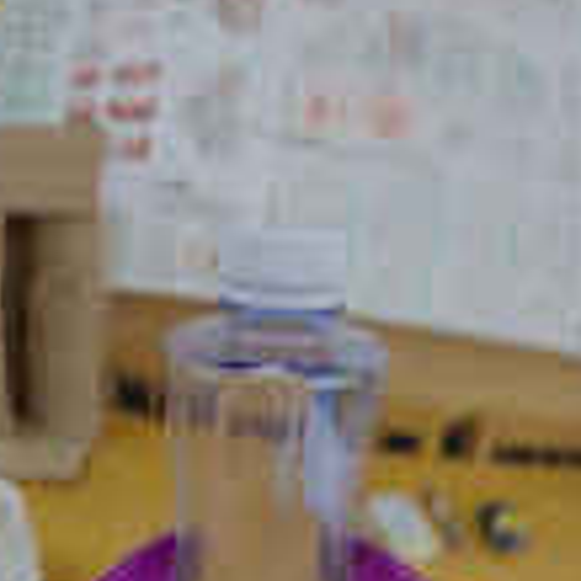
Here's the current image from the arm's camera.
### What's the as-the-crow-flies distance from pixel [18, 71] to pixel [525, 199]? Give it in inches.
33.5

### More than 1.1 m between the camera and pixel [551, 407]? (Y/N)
N.

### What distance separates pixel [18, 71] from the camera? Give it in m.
0.641

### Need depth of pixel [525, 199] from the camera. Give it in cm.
63.9

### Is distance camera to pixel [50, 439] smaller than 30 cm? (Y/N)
N.

